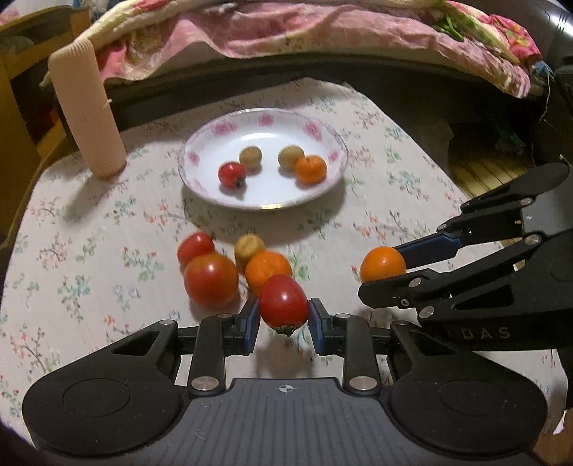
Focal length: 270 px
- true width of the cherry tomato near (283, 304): 3.1 cm
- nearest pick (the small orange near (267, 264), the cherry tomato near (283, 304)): The cherry tomato
